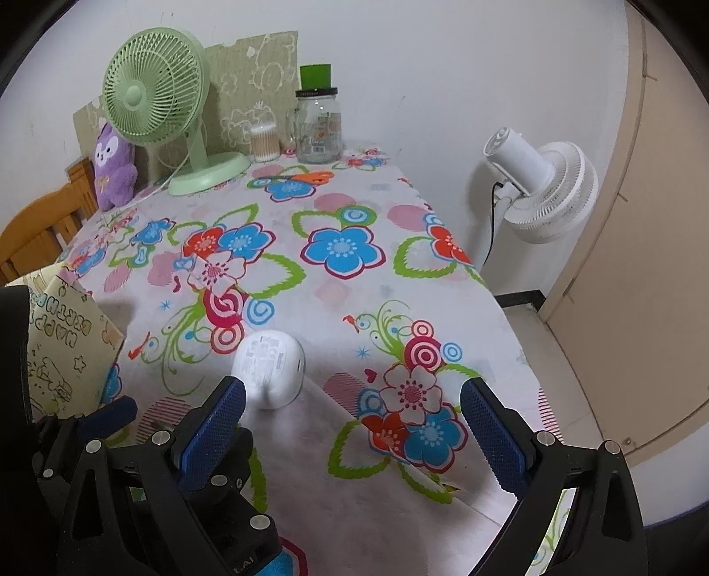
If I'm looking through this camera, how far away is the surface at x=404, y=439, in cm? 14.5 cm.
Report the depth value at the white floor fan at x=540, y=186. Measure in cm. 45.5 cm.
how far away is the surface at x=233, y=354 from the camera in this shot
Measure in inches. 7.3 in.
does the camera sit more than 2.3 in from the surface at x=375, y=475 Yes.
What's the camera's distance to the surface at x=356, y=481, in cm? 12.9 cm.
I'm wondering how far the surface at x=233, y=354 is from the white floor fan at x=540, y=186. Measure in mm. 641 mm.
